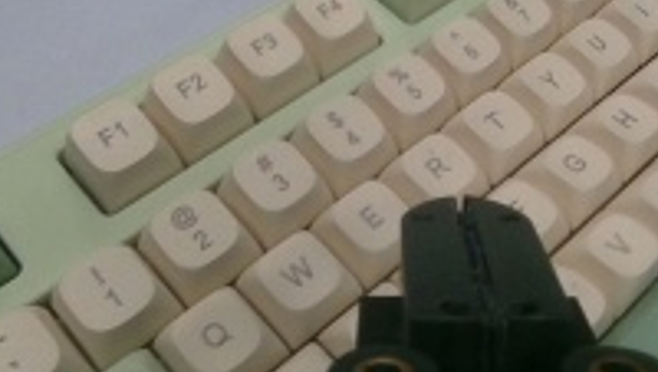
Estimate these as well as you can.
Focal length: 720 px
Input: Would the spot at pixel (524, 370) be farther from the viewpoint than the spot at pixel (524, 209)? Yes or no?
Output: no
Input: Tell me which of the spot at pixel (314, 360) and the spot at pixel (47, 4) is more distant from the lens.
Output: spot at pixel (47, 4)
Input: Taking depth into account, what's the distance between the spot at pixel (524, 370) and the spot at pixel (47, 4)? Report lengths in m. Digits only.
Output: 0.200
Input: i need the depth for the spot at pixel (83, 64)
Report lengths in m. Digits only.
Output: 0.211
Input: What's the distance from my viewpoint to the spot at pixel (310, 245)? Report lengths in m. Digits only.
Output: 0.138
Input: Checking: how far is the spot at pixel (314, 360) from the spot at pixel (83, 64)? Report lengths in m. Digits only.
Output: 0.126
